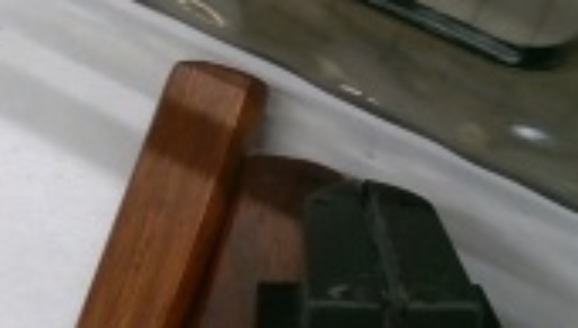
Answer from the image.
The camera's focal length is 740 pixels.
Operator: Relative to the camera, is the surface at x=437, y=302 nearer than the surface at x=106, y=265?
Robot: yes
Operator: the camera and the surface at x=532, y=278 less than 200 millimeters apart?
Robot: yes
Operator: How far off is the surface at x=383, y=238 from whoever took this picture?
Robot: 84 millimeters
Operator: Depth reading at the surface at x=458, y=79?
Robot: 99 millimeters
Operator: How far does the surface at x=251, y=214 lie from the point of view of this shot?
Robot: 94 millimeters
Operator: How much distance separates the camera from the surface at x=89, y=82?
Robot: 127 millimeters
